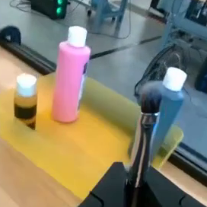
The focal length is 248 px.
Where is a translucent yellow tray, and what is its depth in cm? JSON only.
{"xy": [96, 149], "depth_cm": 42.2}
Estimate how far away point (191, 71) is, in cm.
306.3
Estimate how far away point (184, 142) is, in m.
1.960
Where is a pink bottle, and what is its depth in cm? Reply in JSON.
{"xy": [71, 72], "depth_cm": 39.1}
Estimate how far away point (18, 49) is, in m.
0.604
